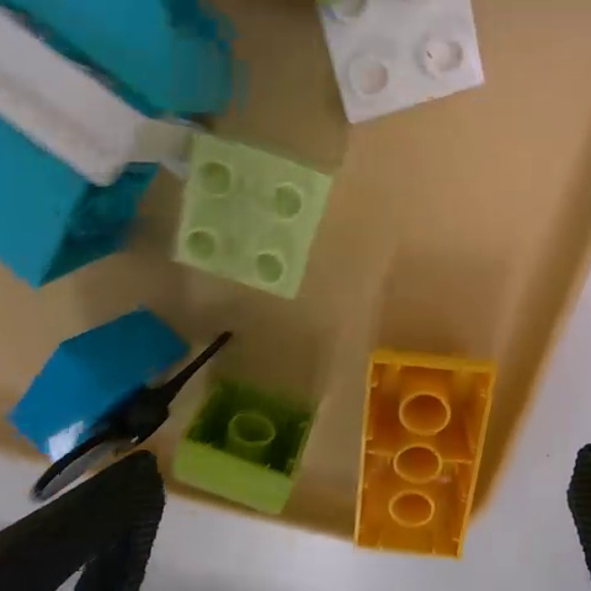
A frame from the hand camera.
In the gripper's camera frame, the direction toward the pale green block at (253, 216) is up.
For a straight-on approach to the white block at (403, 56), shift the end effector 0.8 centimetres right and 7.5 centimetres up.
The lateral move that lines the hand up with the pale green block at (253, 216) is 2.6 centimetres left.
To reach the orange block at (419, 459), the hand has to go right.
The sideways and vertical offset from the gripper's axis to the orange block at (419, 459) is 1.4 centimetres right and 2.4 centimetres down.
